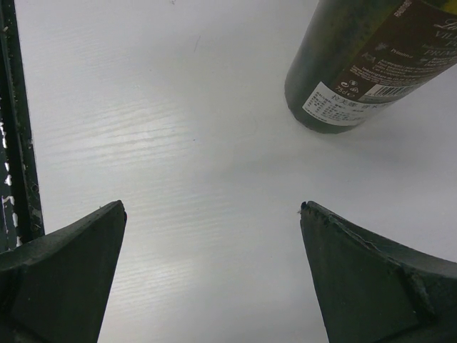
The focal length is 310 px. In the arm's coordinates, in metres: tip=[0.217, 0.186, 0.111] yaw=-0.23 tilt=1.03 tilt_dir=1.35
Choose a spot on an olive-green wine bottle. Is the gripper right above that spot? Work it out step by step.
Olive-green wine bottle: at (381, 44)
Spot straight below the gripper: (213, 211)
Gap right in the image ≈ 0.070 m
Gap up in the image ≈ 0.066 m
Image right, in the arm's axes = (cos(yaw), sin(yaw)) = (cos(-0.23), sin(-0.23)) = (0.974, -0.228)
Image up, in the arm's axes = (-sin(yaw), cos(yaw)) = (0.228, 0.974)
Move = gap right × image right + gap up × image up = 0.070 × (0.974, -0.228) + 0.066 × (0.228, 0.974) = (0.083, 0.048) m
New position = tip + move = (0.217, 0.186) + (0.083, 0.048) = (0.300, 0.234) m
Length of the move = √(0.083² + 0.048²) = 0.096 m
Lined up (within 0.02 m)? 0.096 ≥ 0.02, so no
